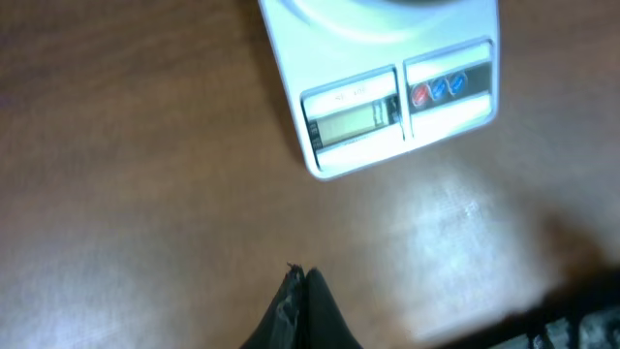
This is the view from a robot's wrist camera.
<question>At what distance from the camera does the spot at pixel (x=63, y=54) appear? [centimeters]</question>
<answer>Its depth is about 18.8 cm.</answer>
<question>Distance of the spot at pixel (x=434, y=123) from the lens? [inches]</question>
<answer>Somewhere near 9.1 in.</answer>
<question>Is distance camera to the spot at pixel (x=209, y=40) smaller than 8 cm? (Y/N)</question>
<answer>N.</answer>
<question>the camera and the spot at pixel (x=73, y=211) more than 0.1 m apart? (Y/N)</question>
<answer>Y.</answer>
